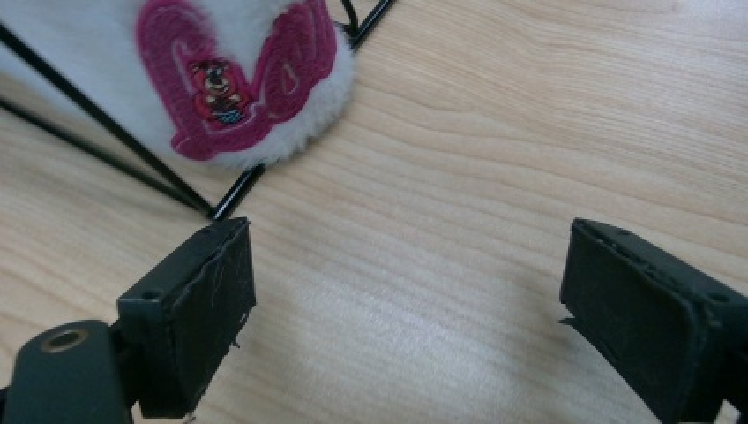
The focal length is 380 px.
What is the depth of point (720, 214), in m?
0.119
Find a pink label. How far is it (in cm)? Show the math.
Position in the image: (226, 110)
Edges: (152, 80), (320, 80)
Apparent span = 320 − 152 = 168 px
Actual span ≈ 4.5 cm
Distance from the camera = focal length × actual span / apparent span = 380 × 4.5 / 168 = 10.2 cm
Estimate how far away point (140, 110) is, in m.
0.109
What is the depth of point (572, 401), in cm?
9.7
